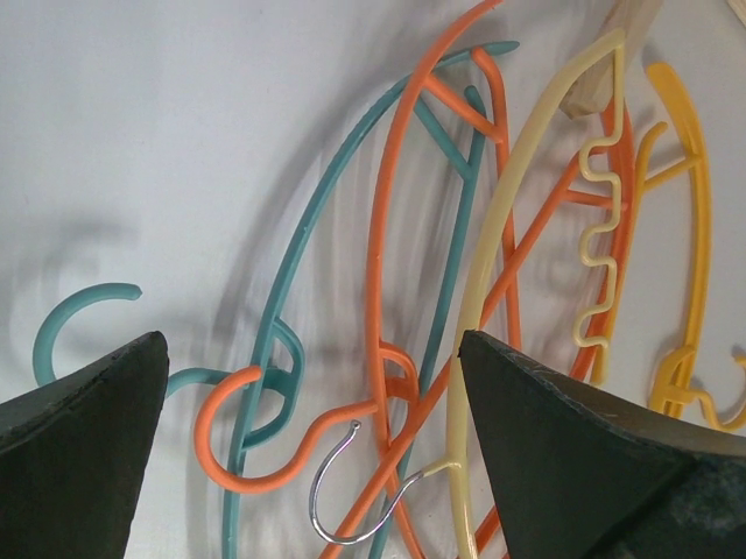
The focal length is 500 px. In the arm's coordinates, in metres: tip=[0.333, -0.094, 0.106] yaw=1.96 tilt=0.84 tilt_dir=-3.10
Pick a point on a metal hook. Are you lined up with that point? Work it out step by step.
Metal hook: at (414, 478)
Where the gripper would land if it went straight down: (245, 299)
Gap right in the image ≈ 0.069 m
Gap up in the image ≈ -0.084 m
Image right, in the arm's axes = (cos(yaw), sin(yaw)) = (cos(1.96), sin(1.96)) = (-0.379, 0.925)
Image up, in the arm's axes = (-sin(yaw), cos(yaw)) = (-0.925, -0.379)
Move = gap right × image right + gap up × image up = 0.069 × (-0.379, 0.925) + (-0.084) × (-0.925, -0.379) = (0.052, 0.096) m
Target = tip + move = (0.333, -0.094) + (0.052, 0.096) = (0.385, 0.002) m
Length of the move = √(0.052² + 0.096²) = 0.109 m
Lined up (within 0.02 m)? 0.109 ≥ 0.02, so no
